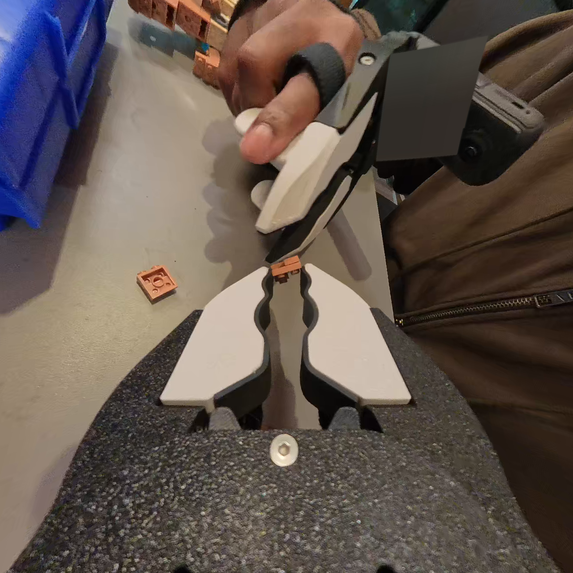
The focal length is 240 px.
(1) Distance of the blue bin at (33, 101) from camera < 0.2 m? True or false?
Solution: true
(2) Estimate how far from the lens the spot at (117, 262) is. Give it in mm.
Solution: about 140 mm
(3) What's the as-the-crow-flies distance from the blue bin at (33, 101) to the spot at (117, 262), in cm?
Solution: about 7.6 cm
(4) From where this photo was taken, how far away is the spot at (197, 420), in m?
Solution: about 0.060 m
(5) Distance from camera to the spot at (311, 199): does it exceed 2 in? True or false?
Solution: true
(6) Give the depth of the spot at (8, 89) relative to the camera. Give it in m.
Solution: about 0.072 m
